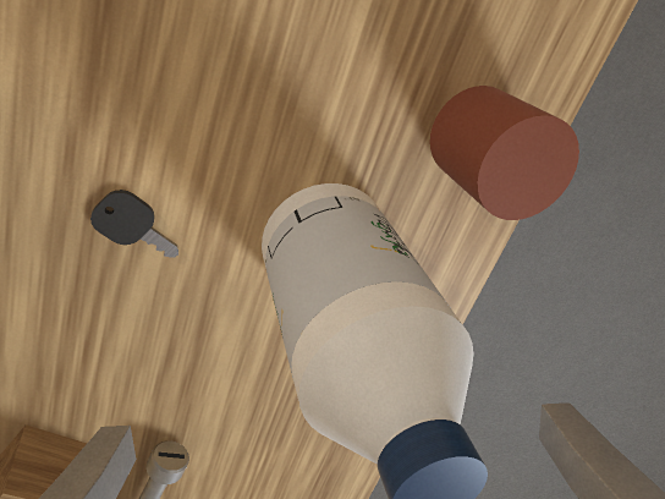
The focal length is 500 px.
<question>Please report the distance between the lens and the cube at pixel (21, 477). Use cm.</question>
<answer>25.8 cm</answer>
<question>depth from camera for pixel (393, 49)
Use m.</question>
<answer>0.222 m</answer>
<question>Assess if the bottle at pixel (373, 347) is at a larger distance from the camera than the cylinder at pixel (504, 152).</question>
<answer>No</answer>
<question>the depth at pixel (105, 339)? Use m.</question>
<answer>0.264 m</answer>
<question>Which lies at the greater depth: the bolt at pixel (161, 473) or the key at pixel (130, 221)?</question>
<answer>The bolt</answer>
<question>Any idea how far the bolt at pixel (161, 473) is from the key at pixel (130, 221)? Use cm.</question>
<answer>15.7 cm</answer>
